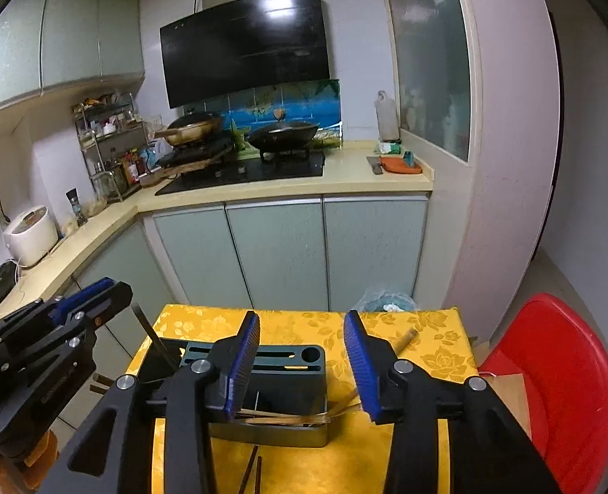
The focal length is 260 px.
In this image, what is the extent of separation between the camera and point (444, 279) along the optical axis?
2.355 feet

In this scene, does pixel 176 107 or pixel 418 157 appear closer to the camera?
pixel 418 157

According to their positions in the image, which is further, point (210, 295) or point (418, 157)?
point (210, 295)

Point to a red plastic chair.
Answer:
(549, 379)

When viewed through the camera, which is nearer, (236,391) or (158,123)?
(236,391)

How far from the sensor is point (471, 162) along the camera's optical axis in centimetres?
49.9

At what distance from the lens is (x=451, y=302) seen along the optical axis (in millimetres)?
715

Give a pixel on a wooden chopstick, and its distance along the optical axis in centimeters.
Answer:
(404, 340), 41.6 centimeters

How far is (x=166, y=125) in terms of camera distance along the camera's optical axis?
49.13 inches

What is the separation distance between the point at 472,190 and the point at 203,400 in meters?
0.670

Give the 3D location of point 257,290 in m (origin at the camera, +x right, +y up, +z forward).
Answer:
(-0.210, -0.194, 1.129)

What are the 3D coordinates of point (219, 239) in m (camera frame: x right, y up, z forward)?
(-0.339, 0.033, 0.995)

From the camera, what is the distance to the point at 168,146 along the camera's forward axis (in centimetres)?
125.9

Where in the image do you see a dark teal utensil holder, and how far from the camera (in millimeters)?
(277, 400), 261 millimeters

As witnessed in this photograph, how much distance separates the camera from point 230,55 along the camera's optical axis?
0.932m

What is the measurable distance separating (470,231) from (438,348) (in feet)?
1.176

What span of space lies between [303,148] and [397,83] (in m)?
0.614

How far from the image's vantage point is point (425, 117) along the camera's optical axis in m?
0.791

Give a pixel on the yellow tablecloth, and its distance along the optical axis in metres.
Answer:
[425, 346], 0.396 metres

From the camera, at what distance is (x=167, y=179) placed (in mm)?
1193

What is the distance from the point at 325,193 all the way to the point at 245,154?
0.707 m
